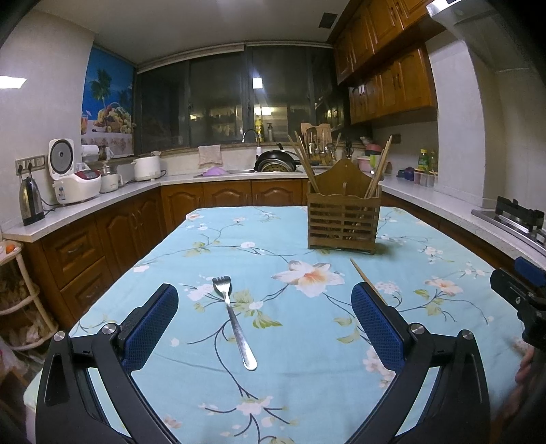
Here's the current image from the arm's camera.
Could you check which is nearer to the camera, the metal fork at (234,320) or the table at (307,376)?
The table.

how far is the metal fork at (234,320) from the point at (161,146) in real life
I need it in cm. No need to be exact.
Around 232 cm.

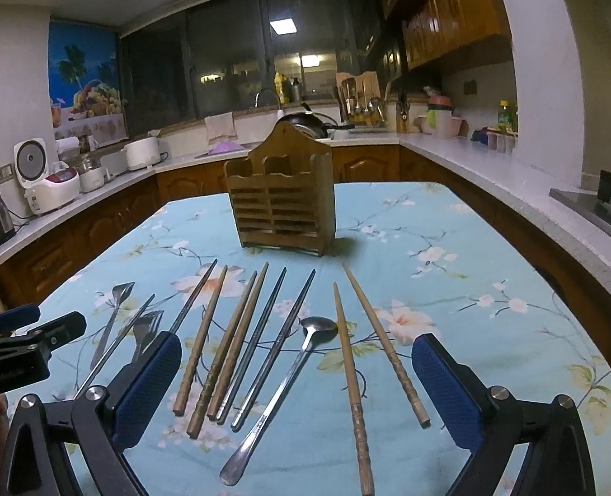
Could you check which is nearer to the camera, the spoon at (253,440) or the holder at (285,201)?
The spoon.

how far is the holder at (285,201) from the spoon at (253,440) in real life
I need it in cm. No need to be exact.
Around 29 cm.

